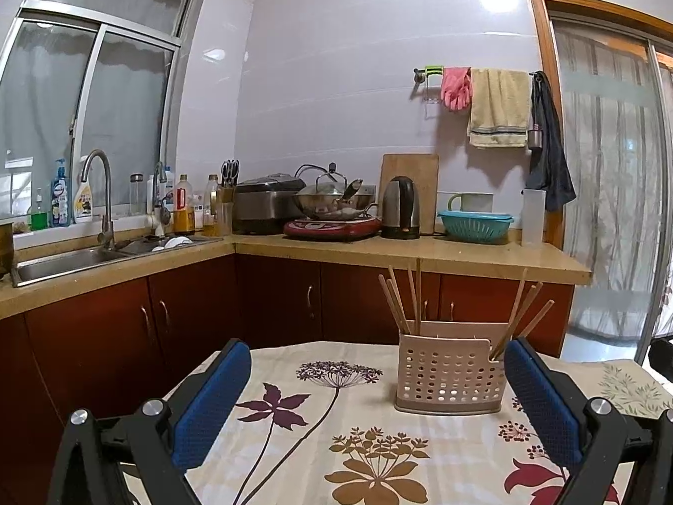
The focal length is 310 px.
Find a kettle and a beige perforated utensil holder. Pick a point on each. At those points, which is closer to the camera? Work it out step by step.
Kettle: at (399, 202), depth ≈ 110.3 cm
Beige perforated utensil holder: at (446, 371), depth ≈ 44.3 cm
Compare the depths: 44.3 < 110.3
Closer: beige perforated utensil holder
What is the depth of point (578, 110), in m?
1.233
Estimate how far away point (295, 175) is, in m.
1.545
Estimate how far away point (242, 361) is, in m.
0.102
